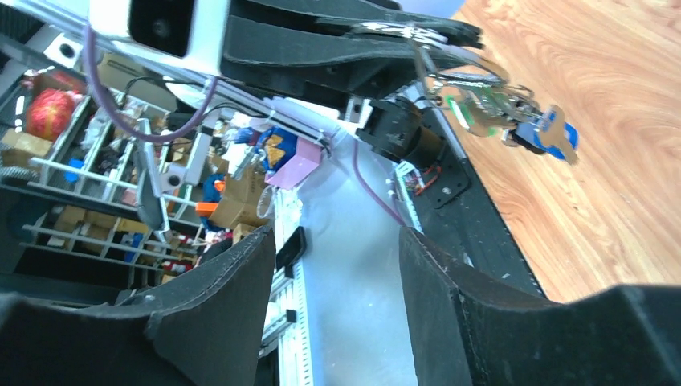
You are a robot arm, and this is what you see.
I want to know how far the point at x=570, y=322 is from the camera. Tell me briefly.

1.7 in or so.

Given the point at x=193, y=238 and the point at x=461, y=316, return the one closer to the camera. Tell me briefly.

The point at x=461, y=316 is closer.

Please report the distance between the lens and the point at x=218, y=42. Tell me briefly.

Approximately 7.4 in.

